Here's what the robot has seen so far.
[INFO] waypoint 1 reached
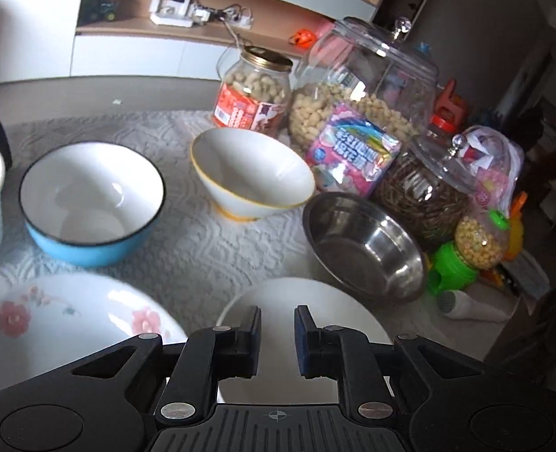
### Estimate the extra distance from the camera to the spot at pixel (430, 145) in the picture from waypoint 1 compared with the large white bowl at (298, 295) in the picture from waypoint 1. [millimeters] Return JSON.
{"result_mm": 171}

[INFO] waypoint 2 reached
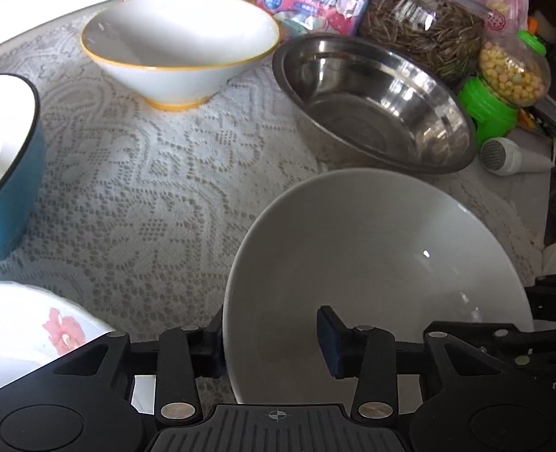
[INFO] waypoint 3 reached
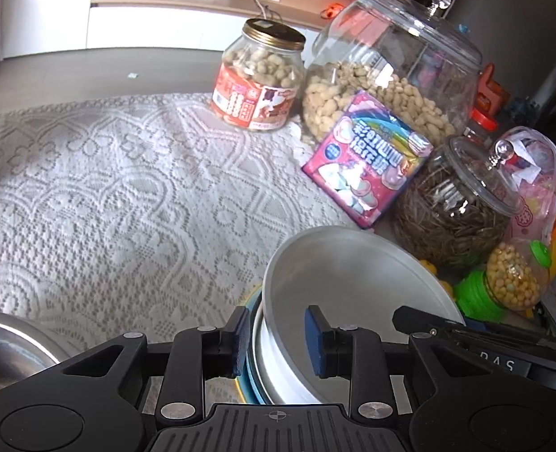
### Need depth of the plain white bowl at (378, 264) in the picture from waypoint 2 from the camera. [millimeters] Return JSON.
{"result_mm": 181}

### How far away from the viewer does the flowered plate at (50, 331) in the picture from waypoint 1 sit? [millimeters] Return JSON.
{"result_mm": 216}

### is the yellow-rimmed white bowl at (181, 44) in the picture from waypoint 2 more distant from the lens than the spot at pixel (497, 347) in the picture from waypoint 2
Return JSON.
{"result": true}

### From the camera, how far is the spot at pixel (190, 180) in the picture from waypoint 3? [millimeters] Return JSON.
{"result_mm": 368}

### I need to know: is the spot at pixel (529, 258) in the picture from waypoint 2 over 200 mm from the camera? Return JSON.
{"result": true}

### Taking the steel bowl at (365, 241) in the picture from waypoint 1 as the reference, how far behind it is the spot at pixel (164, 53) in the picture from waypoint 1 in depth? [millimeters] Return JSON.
{"result_mm": 1031}

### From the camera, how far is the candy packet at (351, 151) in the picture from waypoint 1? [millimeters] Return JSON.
{"result_mm": 499}

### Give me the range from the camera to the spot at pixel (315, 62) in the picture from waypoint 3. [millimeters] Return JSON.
{"result_mm": 446}

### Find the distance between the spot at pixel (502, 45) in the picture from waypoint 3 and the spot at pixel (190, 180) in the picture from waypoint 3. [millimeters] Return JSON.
{"result_mm": 3798}

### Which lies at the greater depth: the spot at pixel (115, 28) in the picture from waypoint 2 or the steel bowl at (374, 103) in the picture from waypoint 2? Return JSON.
{"result": "steel bowl at (374, 103) in the picture from waypoint 2"}

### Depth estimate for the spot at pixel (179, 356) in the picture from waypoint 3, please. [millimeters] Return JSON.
{"result_mm": 82}

